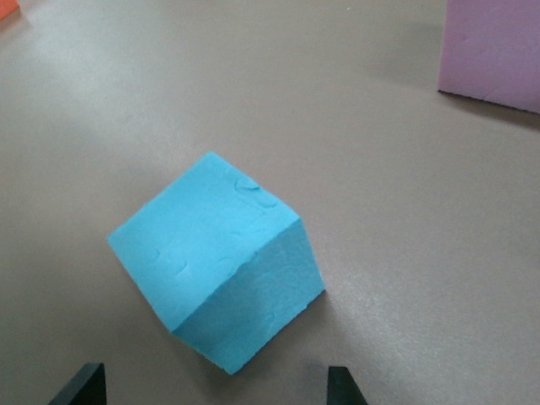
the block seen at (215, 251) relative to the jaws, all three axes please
About 0 cm to the left, 6 cm up and 2 cm back.
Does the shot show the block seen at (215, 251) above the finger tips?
Yes.
